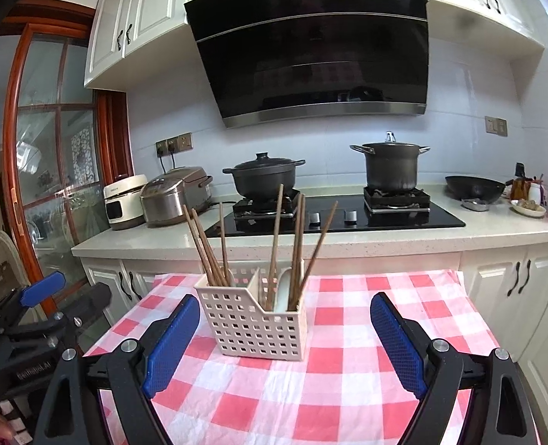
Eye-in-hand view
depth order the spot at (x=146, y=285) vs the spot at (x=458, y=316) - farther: The spot at (x=146, y=285)
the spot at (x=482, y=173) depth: 86.3 cm
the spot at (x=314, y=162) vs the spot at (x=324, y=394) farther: The spot at (x=314, y=162)
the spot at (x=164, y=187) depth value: 87.1 cm
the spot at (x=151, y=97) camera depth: 114.7 cm
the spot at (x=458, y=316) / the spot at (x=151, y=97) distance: 166.1 cm
